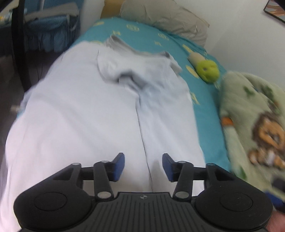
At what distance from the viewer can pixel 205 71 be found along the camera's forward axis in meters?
0.50

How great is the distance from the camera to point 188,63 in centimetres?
54.4

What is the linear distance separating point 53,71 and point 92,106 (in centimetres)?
14.8

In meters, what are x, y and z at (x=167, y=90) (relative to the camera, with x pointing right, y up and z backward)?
(0.053, 0.076, -0.295)

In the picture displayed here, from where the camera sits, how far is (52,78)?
22.3 cm

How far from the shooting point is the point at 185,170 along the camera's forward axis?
90 mm

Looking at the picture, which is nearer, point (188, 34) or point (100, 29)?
point (100, 29)

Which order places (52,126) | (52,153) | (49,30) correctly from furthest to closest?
1. (49,30)
2. (52,126)
3. (52,153)

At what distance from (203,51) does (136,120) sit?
2.985 ft

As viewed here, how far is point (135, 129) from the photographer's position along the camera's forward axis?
0.22 m

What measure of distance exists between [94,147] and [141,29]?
72.0cm

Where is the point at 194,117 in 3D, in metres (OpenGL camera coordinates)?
(0.126, 0.018, -0.311)

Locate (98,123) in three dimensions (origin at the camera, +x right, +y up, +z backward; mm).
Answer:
(-73, 1, -204)

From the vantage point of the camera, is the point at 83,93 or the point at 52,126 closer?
the point at 52,126

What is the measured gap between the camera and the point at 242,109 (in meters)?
0.32

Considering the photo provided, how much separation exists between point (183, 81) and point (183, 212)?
1.155 feet

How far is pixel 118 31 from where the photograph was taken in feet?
1.62

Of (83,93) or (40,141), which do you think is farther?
(83,93)

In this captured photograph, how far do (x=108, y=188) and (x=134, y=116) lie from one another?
18.0 centimetres

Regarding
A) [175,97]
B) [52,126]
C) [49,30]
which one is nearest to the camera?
[52,126]

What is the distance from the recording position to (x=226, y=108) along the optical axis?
36.6 cm

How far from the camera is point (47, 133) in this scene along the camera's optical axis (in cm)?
16.1

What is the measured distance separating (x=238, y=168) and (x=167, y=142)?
196 millimetres
